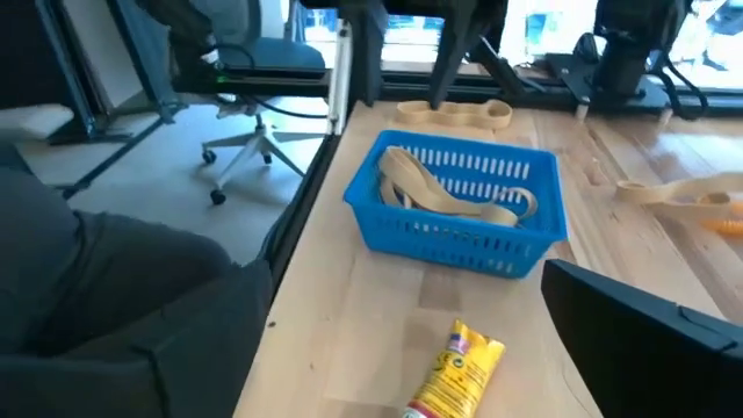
[request] does moving the blue basket at (476, 167) to the yellow packet at (447, 398) mean bringing it closer to the camera or farther from the camera?
[reply] Closer.
[request] For grasp planning: is the width of the blue basket at (476, 167) more than 7.1 cm? Answer yes or no.
[reply] Yes.
[request] Regarding the picture, is the yellow packet at (447, 398) down or up from the blue basket at (476, 167)?
[reply] Down.
